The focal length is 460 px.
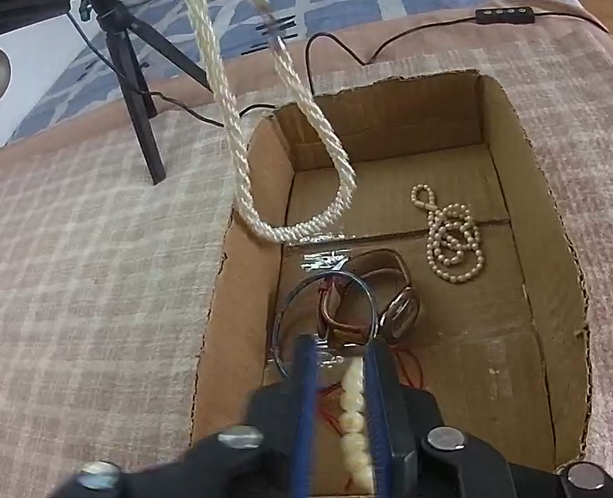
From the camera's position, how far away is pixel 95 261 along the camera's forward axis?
391 mm

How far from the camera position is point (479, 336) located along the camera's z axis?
23.9 centimetres

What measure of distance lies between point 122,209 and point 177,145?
93 mm

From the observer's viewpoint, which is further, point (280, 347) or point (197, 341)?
point (197, 341)

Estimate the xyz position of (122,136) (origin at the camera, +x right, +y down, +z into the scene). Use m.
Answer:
(-0.228, -0.136, 0.529)

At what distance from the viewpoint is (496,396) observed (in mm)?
214

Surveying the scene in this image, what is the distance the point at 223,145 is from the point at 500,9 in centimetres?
35.1

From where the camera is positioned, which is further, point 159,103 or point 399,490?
point 159,103

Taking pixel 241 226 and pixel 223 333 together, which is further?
pixel 241 226

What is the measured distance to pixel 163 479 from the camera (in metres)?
0.067

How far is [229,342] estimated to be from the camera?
0.788ft

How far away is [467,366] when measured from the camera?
22.9cm

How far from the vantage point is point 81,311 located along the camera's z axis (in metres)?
0.359

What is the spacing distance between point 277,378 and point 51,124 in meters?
0.676

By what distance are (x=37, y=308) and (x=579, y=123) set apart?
0.498 metres

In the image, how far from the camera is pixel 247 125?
0.451m

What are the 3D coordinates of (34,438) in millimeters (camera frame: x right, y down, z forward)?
(-209, 146, 290)

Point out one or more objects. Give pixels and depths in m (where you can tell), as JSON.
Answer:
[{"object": "watch", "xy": [401, 301], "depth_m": 0.242}, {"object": "cardboard box", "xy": [549, 231], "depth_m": 0.211}, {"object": "thin bangle", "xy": [320, 312]}, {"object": "twisted pearl necklace", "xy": [283, 171]}, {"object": "small pearl string", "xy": [446, 238]}, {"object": "chunky bead bracelet", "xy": [353, 417]}]
